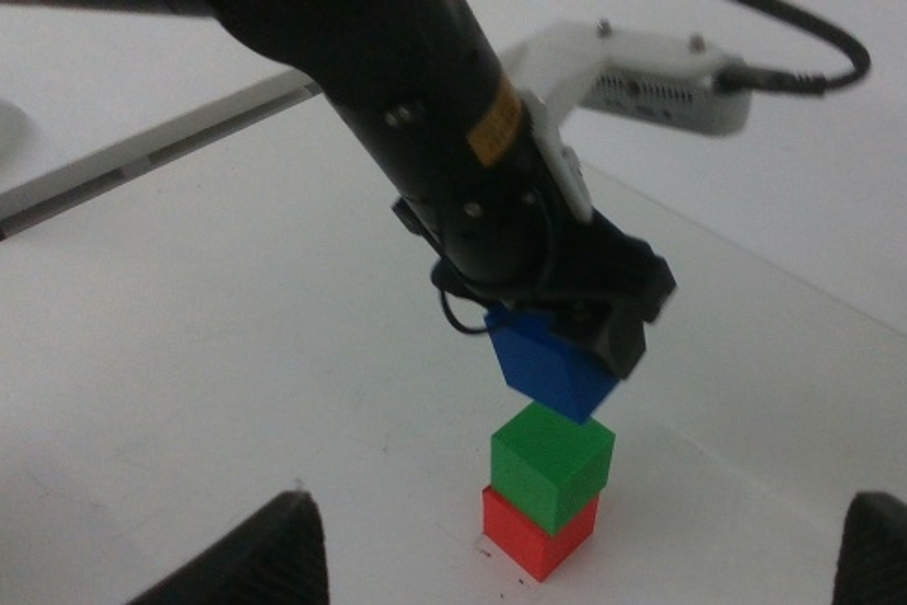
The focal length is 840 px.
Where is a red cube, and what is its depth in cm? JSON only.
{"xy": [538, 550], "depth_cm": 49.2}
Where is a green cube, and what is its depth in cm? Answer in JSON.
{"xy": [549, 451], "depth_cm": 45.8}
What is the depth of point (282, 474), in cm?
55.6
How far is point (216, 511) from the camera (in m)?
0.535
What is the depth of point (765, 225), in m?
0.709
